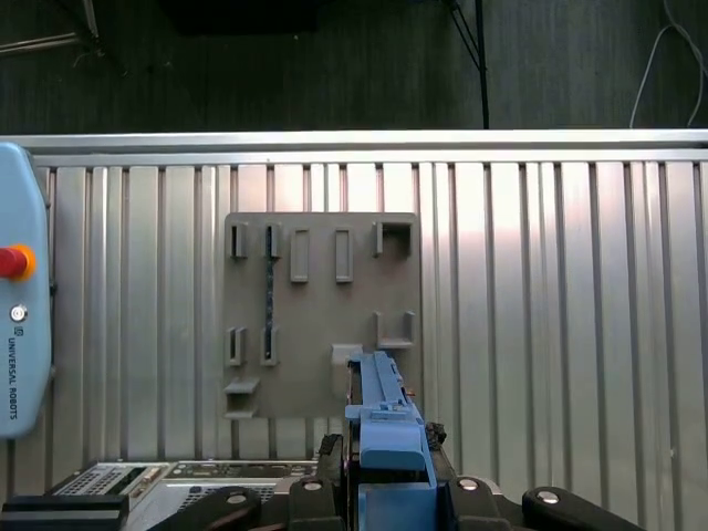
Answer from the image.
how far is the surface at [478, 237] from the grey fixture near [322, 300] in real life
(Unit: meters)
0.183
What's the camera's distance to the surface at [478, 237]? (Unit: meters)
0.478
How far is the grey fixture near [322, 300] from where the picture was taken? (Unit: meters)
0.460
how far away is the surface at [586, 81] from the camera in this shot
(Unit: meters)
1.331
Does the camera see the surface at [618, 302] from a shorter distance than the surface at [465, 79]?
Yes.
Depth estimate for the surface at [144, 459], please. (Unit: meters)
0.458
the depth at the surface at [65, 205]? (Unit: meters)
0.469
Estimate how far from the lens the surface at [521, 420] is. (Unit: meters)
0.472
